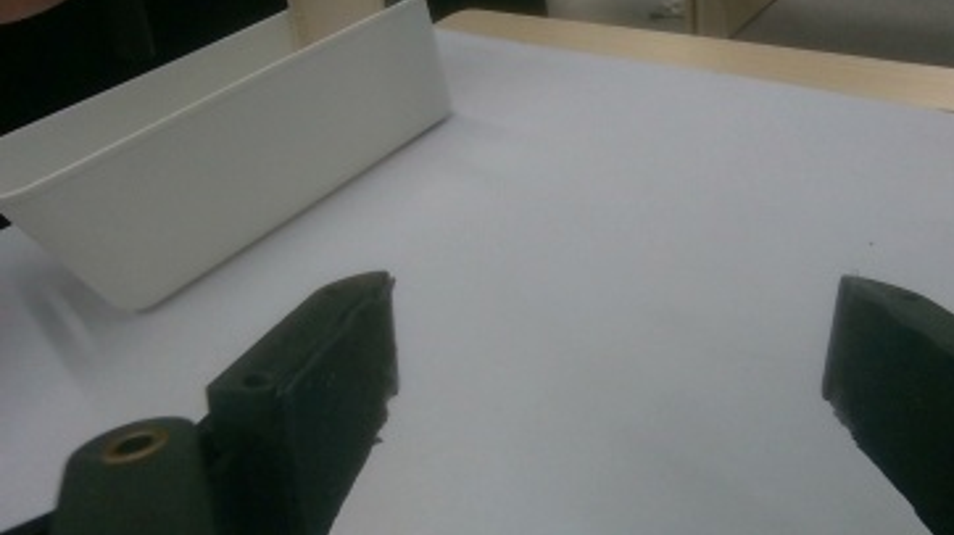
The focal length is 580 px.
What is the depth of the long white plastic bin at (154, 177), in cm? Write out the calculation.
Real size ~ 25.8 cm
Opposite edges: (37, 238), (439, 60)
Size in the image = sqrt((439 - 37)**2 + (238 - 60)**2) = 440 px
Depth = focal length * real size / size in the image = 580 * 25.8 / 440 = 34.0 cm
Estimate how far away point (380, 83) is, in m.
0.391
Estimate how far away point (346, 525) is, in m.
0.221
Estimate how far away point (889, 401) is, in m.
0.083
